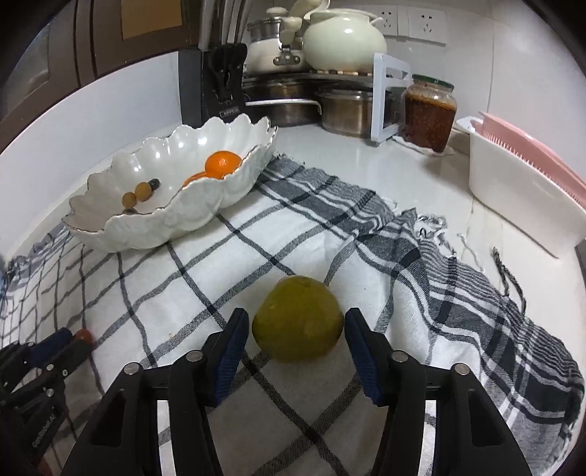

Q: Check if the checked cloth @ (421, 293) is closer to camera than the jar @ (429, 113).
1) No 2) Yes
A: 2
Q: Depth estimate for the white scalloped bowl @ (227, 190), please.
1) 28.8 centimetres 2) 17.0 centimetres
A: 2
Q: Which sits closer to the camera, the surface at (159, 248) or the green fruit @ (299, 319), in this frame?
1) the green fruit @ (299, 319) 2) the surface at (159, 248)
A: 1
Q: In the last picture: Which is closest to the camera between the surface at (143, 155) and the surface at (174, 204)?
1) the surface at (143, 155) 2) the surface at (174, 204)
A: 2
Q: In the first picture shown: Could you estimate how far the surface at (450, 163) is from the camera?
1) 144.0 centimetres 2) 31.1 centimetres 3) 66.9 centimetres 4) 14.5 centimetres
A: 2
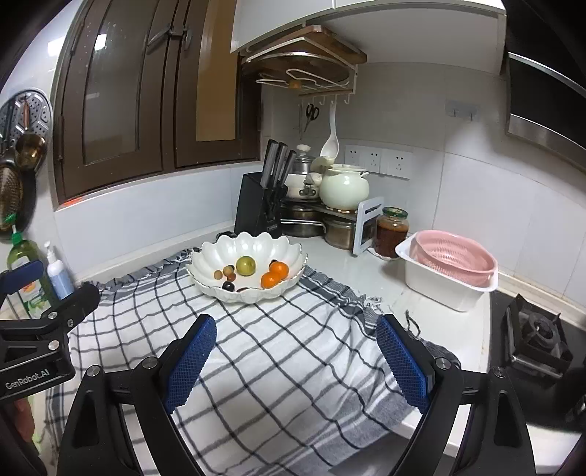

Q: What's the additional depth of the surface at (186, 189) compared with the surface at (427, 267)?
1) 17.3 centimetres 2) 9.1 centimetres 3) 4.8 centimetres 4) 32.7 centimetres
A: 1
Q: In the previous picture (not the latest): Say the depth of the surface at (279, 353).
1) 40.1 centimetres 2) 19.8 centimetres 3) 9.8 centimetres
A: 3
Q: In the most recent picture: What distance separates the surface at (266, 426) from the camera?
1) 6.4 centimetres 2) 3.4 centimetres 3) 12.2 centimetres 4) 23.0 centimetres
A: 4
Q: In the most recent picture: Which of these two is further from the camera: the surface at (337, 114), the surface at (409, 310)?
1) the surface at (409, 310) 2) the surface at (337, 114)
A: 2
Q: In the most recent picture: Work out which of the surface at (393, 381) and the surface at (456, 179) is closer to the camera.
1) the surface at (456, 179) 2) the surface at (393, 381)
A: 2
